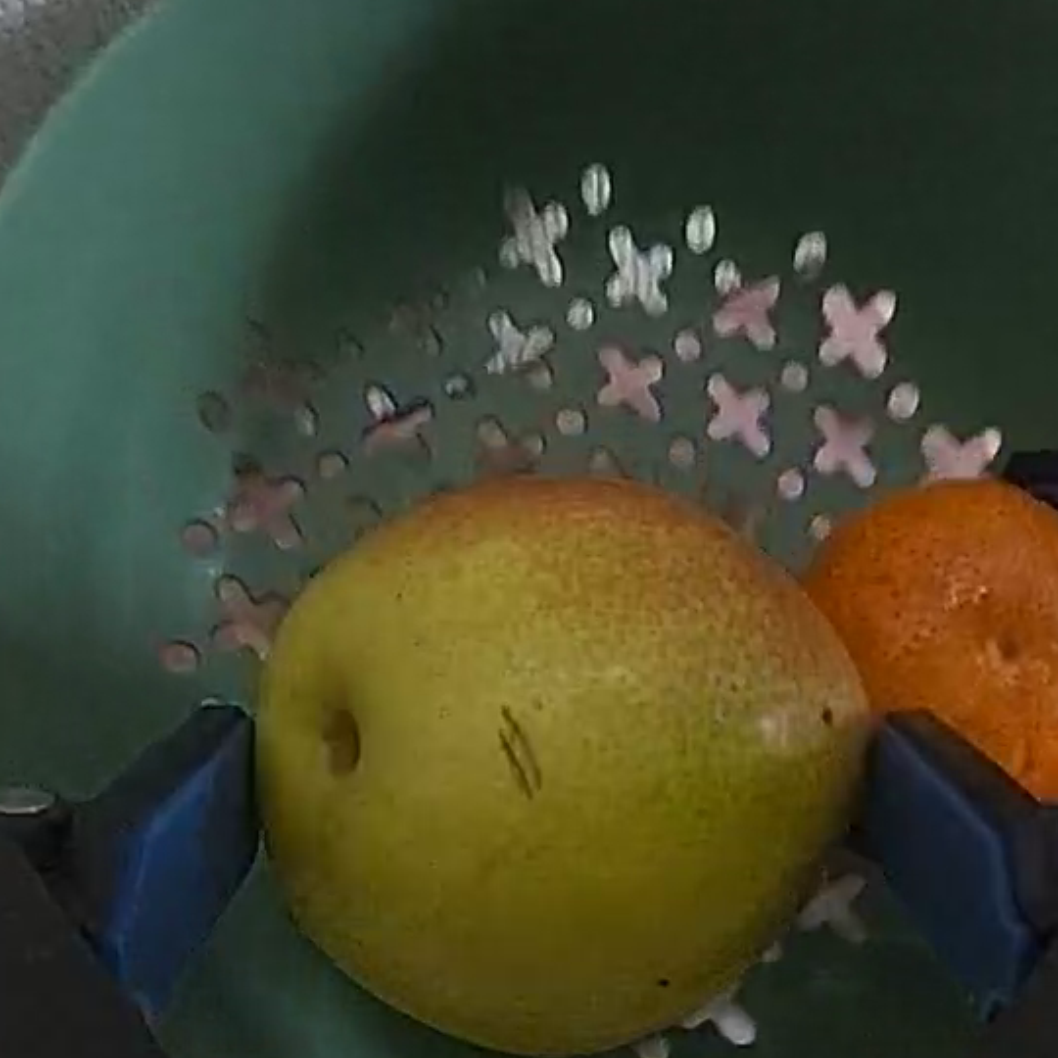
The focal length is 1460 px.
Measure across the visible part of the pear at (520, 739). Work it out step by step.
Actual size: about 5.4 cm
Edges: (310, 580), (779, 935)
Size in pixels = sqrt((779 - 310)^2 + (935 - 580)^2) = 588 px
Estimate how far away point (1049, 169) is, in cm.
22.9
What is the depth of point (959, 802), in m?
0.113
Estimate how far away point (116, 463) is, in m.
0.210
